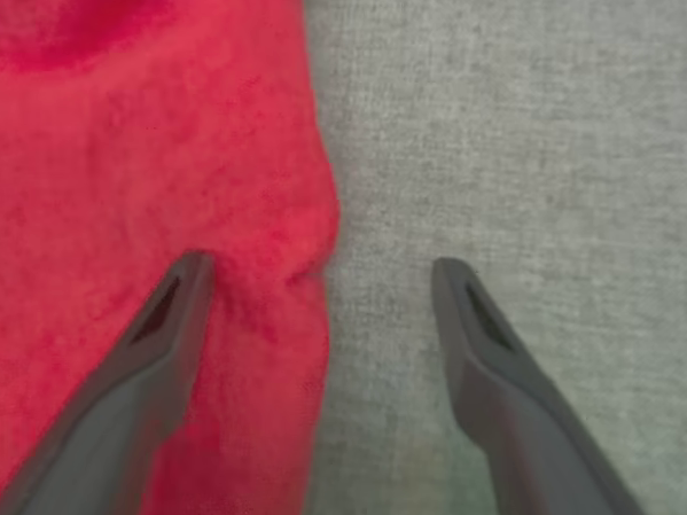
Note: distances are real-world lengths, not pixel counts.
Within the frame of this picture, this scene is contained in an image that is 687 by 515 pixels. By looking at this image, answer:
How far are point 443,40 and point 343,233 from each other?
0.047 meters

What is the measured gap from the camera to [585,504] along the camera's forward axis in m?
0.064

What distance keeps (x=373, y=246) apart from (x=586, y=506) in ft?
0.199

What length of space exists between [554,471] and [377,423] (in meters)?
0.043

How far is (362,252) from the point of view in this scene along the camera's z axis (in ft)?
0.367

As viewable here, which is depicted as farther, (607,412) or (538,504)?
(607,412)

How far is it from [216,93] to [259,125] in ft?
0.035

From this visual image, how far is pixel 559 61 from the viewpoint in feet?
0.382

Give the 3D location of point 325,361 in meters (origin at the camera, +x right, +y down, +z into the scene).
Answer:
(-0.004, 0.019, 0.106)

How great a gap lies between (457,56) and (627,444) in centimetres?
8.2

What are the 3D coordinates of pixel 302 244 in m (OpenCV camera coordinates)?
(-0.008, -0.003, 0.106)

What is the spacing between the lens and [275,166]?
0.106m

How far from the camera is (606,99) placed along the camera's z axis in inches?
4.49

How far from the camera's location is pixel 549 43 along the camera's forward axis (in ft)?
0.386

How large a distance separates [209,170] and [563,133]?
7.1 centimetres

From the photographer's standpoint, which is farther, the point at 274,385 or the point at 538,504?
the point at 274,385

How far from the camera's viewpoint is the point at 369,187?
114 mm

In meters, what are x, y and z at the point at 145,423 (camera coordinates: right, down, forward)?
(-0.027, 0.022, 0.075)

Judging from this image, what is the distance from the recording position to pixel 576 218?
0.360ft

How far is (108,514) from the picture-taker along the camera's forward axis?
2.53 inches

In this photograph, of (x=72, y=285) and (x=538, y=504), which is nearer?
(x=538, y=504)
